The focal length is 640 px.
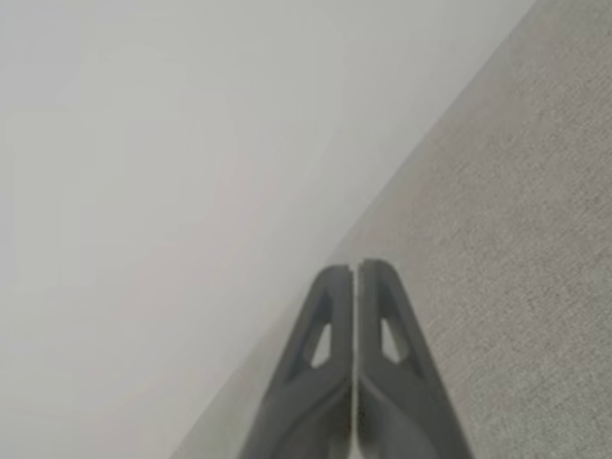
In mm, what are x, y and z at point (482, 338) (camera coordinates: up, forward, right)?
(-48, 280, 78)

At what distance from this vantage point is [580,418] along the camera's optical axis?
0.714ft

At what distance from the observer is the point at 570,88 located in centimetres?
29.7

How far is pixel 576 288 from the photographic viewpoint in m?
0.239

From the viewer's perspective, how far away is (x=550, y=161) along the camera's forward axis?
0.938 ft

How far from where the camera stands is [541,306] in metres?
0.253

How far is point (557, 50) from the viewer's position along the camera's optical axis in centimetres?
32.5

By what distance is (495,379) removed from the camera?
26.4 cm

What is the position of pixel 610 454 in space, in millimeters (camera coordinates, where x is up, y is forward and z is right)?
(-72, 202, 97)

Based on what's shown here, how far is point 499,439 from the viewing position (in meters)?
0.250

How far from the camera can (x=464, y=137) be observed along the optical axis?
1.255ft

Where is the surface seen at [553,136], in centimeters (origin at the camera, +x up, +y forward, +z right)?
(4.5, 29.3, 11.8)
